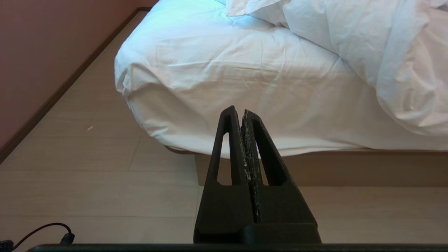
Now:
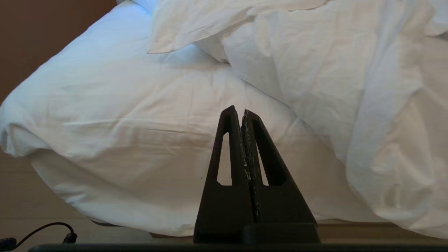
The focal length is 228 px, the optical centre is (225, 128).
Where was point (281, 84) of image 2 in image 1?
[331, 31]
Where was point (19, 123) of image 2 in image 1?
[139, 62]
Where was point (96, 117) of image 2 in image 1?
[192, 59]
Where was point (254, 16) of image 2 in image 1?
out of view
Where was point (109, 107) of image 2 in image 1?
[202, 53]
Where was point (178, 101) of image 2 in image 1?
[252, 48]
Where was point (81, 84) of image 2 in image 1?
[176, 38]
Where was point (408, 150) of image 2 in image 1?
[418, 74]
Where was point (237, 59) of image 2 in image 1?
[295, 18]
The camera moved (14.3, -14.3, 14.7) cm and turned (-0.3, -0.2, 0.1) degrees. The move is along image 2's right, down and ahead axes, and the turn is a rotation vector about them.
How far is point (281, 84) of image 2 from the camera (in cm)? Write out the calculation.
In image 1: (331, 31)
Lens distortion: small
Corrected for the turn = (331, 31) rotated by (0.3, 0.2, -0.1) degrees = (332, 29)
Shift in y = 29 - 84 = -55 px
Pixels from centre = 29 - 128 = -99 px
Depth = (focal length × move down - pixels from centre × move ahead) / shift = (228 × (-14.3) - (-99) × 14.7) / (-55) = (-3260.4 - (-1455.3)) / (-55) = -1805.1 / (-55) = 32.8 cm
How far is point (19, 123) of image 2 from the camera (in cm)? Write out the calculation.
In image 1: (139, 62)
Lens distortion: small
Corrected for the turn = (139, 62) rotated by (0.3, 0.2, -0.1) degrees = (140, 61)
Shift in x = 140 - 19 = 121 px
Pixels from centre = 140 - 225 = -85 px
Depth = (focal length × move right - pixels from centre × move ahead) / shift = (228 × 14.3 - (-85) × 14.7) / 121 = (3260.4 - (-1249.5)) / 121 = 4509.9 / 121 = 37.3 cm
